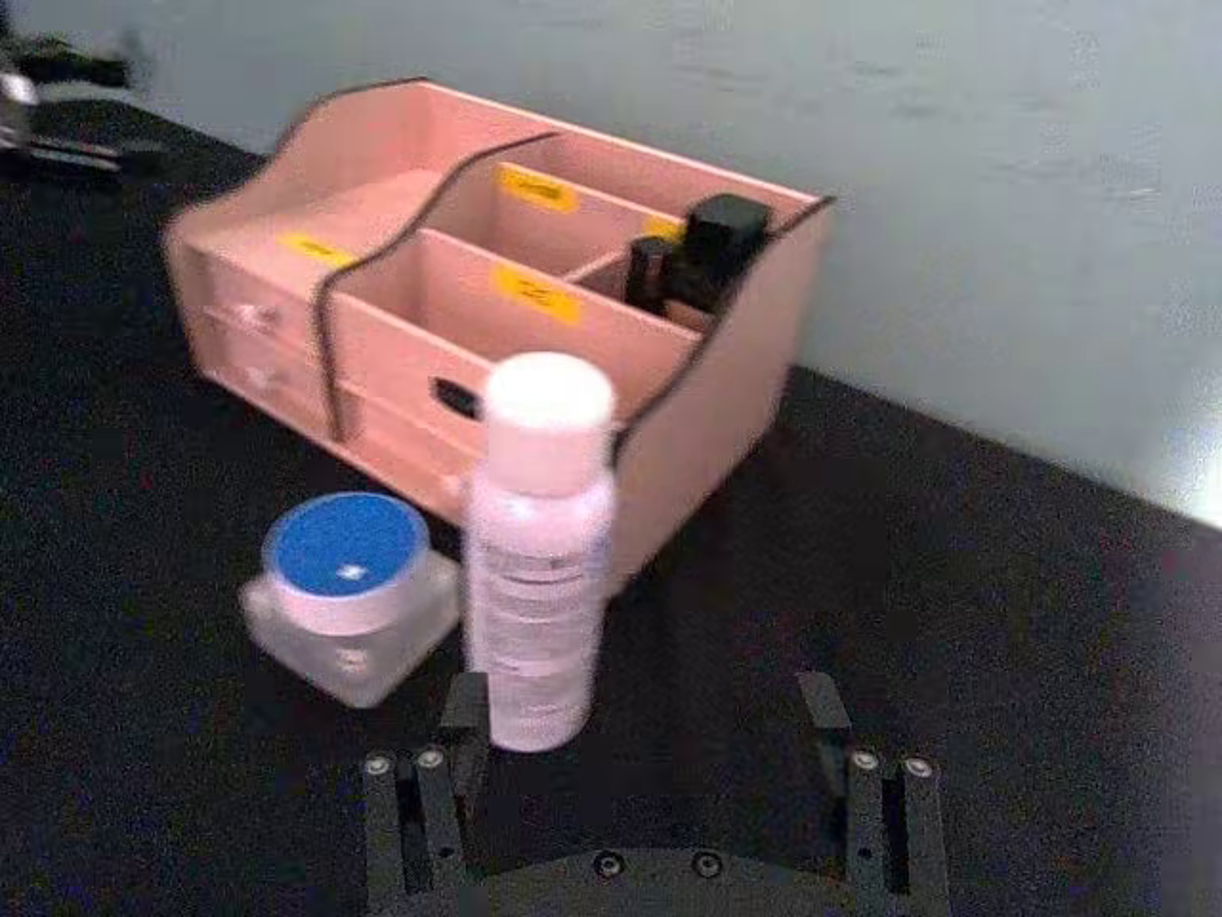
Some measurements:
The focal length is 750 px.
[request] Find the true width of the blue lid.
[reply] 0.055 m
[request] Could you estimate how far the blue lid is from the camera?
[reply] 0.267 m
